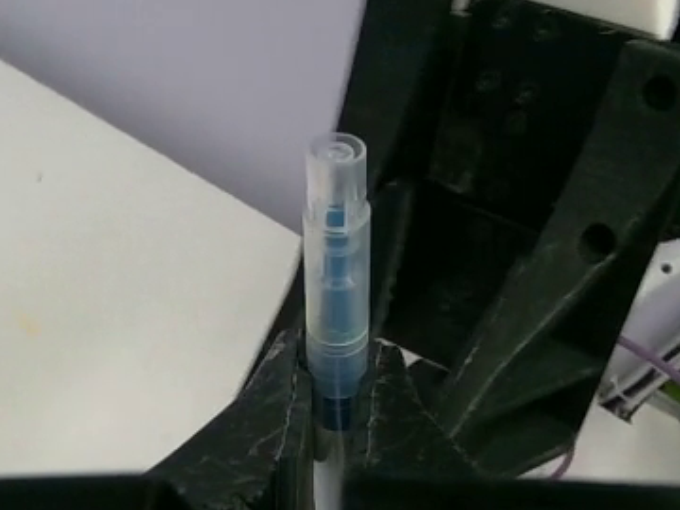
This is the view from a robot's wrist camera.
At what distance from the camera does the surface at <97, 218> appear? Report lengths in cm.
67.0 cm
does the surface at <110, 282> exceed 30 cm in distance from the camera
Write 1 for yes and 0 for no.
1
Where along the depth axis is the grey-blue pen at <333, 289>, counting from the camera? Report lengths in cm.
10.8 cm
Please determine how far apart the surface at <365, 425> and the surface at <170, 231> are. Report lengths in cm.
62.8 cm
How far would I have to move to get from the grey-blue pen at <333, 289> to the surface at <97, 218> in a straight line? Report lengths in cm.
60.3 cm
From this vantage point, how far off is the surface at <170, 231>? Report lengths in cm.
70.3 cm
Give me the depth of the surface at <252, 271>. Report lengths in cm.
71.6 cm
